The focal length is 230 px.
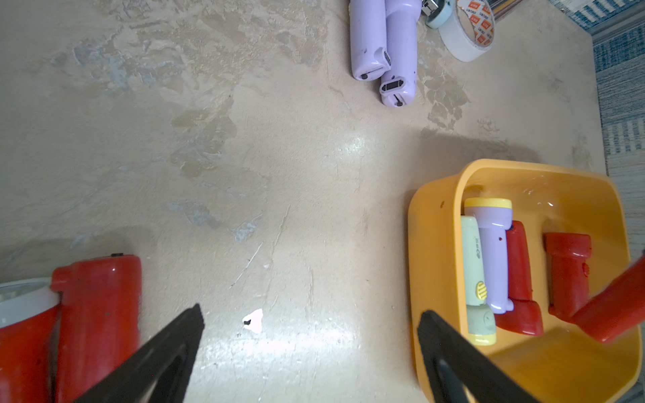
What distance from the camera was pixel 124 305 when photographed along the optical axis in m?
0.135

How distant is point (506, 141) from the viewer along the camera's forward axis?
34.5 centimetres

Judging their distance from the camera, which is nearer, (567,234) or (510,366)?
(510,366)

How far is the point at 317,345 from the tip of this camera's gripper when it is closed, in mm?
134

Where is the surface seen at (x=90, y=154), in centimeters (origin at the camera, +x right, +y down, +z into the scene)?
(-15.7, -2.7, 15.9)

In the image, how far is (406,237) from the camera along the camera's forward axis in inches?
10.03

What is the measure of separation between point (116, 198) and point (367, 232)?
0.214 metres

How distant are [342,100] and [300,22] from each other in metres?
0.085

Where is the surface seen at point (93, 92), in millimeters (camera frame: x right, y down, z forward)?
(-160, -70, 163)

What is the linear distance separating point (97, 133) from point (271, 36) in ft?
0.538

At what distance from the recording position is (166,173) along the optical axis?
6.89 inches

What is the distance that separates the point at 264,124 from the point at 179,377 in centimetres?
17.6

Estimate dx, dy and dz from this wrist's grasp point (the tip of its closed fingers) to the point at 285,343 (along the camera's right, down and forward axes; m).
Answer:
(-0.024, 0.069, 0.100)

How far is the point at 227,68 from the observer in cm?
20.0

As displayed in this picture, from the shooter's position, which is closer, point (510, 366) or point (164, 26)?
point (164, 26)

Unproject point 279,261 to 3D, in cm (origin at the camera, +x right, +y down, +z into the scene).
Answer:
(-3.0, 5.4, 20.0)

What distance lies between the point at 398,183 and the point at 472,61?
23.3 cm

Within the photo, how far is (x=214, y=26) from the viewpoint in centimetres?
20.0

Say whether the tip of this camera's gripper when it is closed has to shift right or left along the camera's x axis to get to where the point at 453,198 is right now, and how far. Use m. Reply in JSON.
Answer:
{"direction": "right", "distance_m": 0.119}

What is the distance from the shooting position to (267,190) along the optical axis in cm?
20.3

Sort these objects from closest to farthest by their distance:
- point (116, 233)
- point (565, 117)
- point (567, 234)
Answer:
point (116, 233) < point (567, 234) < point (565, 117)

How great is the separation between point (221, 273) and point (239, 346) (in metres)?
0.057

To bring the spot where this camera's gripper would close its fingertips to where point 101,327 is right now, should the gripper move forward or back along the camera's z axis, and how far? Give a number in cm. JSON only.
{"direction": "forward", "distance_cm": 3.0}

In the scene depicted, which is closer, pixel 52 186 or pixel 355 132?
pixel 52 186

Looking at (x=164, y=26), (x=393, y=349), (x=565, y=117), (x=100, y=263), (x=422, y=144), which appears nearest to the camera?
(x=100, y=263)

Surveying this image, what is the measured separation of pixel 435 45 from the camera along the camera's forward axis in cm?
30.7

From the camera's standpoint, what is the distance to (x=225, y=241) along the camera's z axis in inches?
7.30
